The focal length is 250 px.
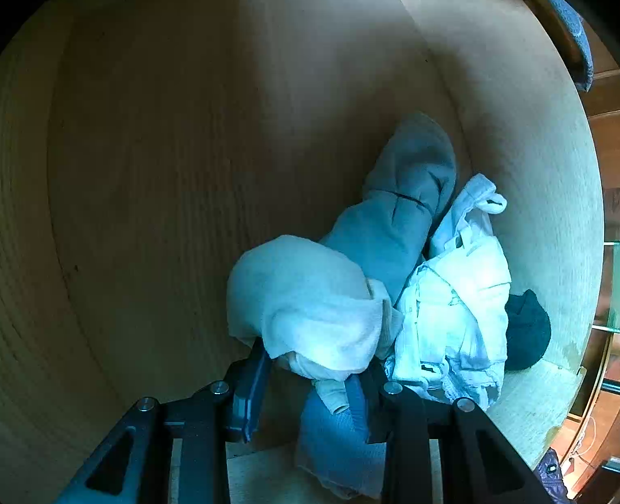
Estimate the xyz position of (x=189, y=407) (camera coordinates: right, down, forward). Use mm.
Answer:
(-38, 49, 60)

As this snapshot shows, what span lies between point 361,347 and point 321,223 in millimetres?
92

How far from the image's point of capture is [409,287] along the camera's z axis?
12.8 centimetres

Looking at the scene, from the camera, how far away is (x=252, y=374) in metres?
0.08

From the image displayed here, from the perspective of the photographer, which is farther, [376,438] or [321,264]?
[321,264]

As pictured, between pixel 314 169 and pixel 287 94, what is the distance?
0.06m

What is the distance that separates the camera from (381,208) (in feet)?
0.45

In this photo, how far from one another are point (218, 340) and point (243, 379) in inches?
2.60

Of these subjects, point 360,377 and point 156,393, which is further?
point 156,393

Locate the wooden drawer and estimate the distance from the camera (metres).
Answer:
(147, 192), 0.119 metres

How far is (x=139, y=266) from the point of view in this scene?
119 millimetres

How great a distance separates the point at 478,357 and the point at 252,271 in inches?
5.11

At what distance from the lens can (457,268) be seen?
0.13m

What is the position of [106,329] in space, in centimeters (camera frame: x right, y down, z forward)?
(-12.6, 4.6, 11.0)

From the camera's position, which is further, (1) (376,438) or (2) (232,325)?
(2) (232,325)

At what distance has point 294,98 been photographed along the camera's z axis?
0.491 ft

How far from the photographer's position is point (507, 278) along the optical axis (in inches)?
4.50

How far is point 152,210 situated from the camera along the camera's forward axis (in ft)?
0.40
